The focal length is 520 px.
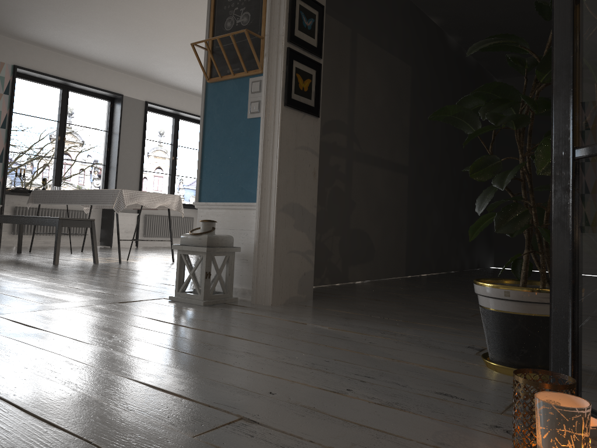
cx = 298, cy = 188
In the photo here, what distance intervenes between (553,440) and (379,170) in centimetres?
427

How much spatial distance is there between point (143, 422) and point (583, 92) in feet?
4.18

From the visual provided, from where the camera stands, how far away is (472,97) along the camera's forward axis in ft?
7.23

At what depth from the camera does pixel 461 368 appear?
1.75 metres

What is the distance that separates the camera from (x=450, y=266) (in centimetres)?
655

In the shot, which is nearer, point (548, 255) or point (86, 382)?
point (86, 382)

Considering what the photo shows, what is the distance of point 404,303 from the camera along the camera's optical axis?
3.37 metres

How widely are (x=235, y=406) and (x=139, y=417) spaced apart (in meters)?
0.23

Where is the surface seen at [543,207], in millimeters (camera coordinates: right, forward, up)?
(835, 1761, -64)

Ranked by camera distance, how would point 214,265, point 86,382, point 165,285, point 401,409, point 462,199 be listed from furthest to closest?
point 462,199
point 165,285
point 214,265
point 86,382
point 401,409

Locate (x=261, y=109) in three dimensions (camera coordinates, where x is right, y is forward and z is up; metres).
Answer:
(-0.22, 3.12, 0.48)

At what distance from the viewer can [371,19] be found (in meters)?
4.91

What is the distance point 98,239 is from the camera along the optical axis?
8840mm

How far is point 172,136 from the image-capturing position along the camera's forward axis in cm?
1009

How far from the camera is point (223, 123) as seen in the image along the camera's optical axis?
3.38 meters

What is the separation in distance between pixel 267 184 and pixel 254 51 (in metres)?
0.82

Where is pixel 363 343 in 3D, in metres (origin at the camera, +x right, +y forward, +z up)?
(0.26, 2.08, -0.62)

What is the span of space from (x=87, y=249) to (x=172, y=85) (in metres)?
3.45

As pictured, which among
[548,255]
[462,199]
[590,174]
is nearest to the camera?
[590,174]

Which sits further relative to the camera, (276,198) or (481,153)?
(481,153)

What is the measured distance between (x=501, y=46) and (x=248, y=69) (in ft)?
5.69

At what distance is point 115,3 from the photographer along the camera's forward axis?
607cm

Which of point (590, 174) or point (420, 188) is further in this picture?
point (420, 188)
